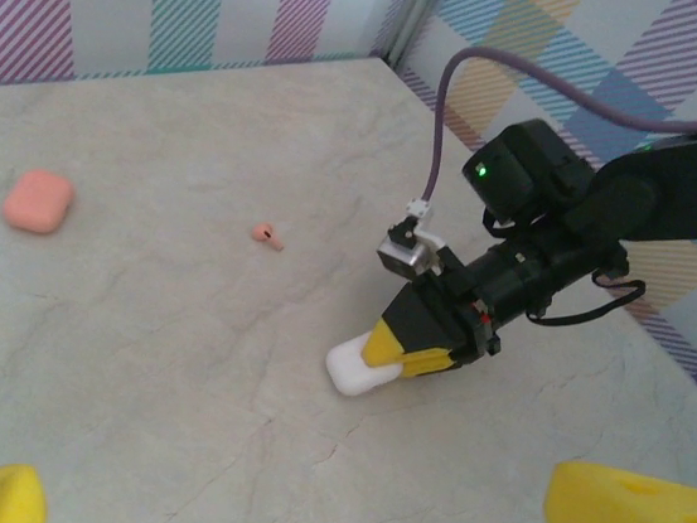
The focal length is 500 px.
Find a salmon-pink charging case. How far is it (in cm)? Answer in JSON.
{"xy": [35, 207], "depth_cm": 40.1}
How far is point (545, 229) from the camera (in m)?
0.368
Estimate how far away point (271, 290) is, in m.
0.452
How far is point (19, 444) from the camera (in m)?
0.317
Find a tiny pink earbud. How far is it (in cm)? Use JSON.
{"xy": [262, 232], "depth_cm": 47.1}
